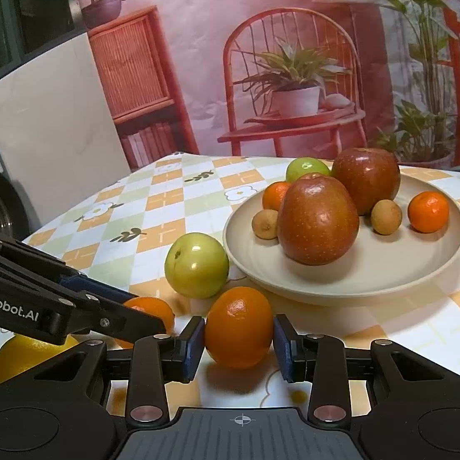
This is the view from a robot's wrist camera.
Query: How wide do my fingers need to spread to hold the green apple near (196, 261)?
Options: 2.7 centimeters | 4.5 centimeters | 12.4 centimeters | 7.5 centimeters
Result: 4.5 centimeters
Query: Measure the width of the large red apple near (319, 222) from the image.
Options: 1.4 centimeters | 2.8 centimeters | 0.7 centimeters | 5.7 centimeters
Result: 5.7 centimeters
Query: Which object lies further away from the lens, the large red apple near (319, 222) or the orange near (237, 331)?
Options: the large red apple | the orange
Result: the large red apple
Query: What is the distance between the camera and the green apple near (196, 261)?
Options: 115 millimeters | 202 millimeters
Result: 202 millimeters
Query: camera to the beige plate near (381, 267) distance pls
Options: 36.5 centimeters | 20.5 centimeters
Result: 20.5 centimeters
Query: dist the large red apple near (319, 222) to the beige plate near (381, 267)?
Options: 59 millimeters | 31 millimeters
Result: 59 millimeters
